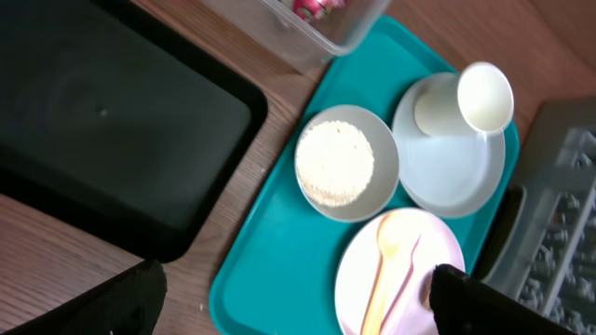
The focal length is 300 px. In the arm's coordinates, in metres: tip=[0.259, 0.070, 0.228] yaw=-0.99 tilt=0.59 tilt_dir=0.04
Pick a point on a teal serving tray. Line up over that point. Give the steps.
Teal serving tray: pixel (272, 288)
Spot straight below the gripper: (224, 207)
Error right in the image ≈ 0.053 m
Error up in the image ≈ -0.089 m
Image right, in the arm's axes = (cos(yaw), sin(yaw)) = (cos(-0.99), sin(-0.99)) = (0.549, -0.836)
Image up, in the arm's axes = (-sin(yaw), cos(yaw)) = (0.836, 0.549)
Move = error right × image right + error up × image up = 0.053 × (0.549, -0.836) + (-0.089) × (0.836, 0.549) = (-0.045, -0.093) m
New position = tip + move = (0.259, 0.070) + (-0.045, -0.093) = (0.214, -0.023) m
Length of the move = √((-0.045)² + (-0.093)²) = 0.103 m
Lined up before the move (within 0.02 m)? 0.103 ≥ 0.02, so no
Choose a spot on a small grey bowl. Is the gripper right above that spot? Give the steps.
Small grey bowl: pixel (358, 210)
Spot straight below the gripper: (224, 207)
Error right in the image ≈ 0.142 m
Error up in the image ≈ -0.004 m
Image right, in the arm's axes = (cos(yaw), sin(yaw)) = (cos(-0.99), sin(-0.99)) = (0.549, -0.836)
Image up, in the arm's axes = (-sin(yaw), cos(yaw)) = (0.836, 0.549)
Move = error right × image right + error up × image up = 0.142 × (0.549, -0.836) + (-0.004) × (0.836, 0.549) = (0.075, -0.121) m
New position = tip + move = (0.259, 0.070) + (0.075, -0.121) = (0.334, -0.051) m
Length of the move = √(0.075² + (-0.121)²) = 0.142 m
Lined up (within 0.02 m)? 0.142 ≥ 0.02, so no
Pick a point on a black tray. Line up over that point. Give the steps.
Black tray: pixel (133, 117)
Spot straight below the gripper: (224, 207)
Error right in the image ≈ -0.089 m
Error up in the image ≈ 0.089 m
Image right, in the arm's axes = (cos(yaw), sin(yaw)) = (cos(-0.99), sin(-0.99)) = (0.549, -0.836)
Image up, in the arm's axes = (-sin(yaw), cos(yaw)) = (0.836, 0.549)
Move = error right × image right + error up × image up = -0.089 × (0.549, -0.836) + 0.089 × (0.836, 0.549) = (0.026, 0.123) m
New position = tip + move = (0.259, 0.070) + (0.026, 0.123) = (0.285, 0.193) m
Length of the move = √(0.026² + 0.123²) = 0.126 m
Lined up before the move (within 0.02 m)? 0.126 ≥ 0.02, so no
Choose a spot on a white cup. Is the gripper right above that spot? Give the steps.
White cup: pixel (448, 113)
Spot straight below the gripper: (224, 207)
Error right in the image ≈ 0.225 m
Error up in the image ≈ 0.104 m
Image right, in the arm's axes = (cos(yaw), sin(yaw)) = (cos(-0.99), sin(-0.99)) = (0.549, -0.836)
Image up, in the arm's axes = (-sin(yaw), cos(yaw)) = (0.836, 0.549)
Move = error right × image right + error up × image up = 0.225 × (0.549, -0.836) + 0.104 × (0.836, 0.549) = (0.210, -0.131) m
New position = tip + move = (0.259, 0.070) + (0.210, -0.131) = (0.469, -0.061) m
Length of the move = √(0.210² + (-0.131)²) = 0.248 m
Lined up (within 0.02 m)? 0.248 ≥ 0.02, so no
